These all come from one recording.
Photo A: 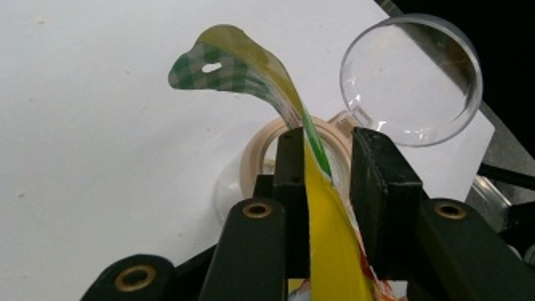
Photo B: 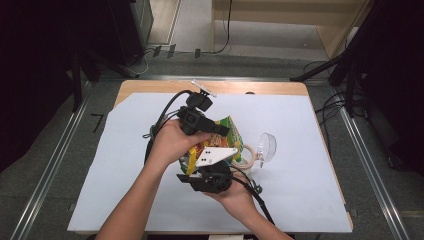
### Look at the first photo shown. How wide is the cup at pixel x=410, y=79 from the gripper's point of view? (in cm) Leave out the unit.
7.7

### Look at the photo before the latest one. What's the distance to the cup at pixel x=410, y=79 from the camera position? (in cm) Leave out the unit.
20.3

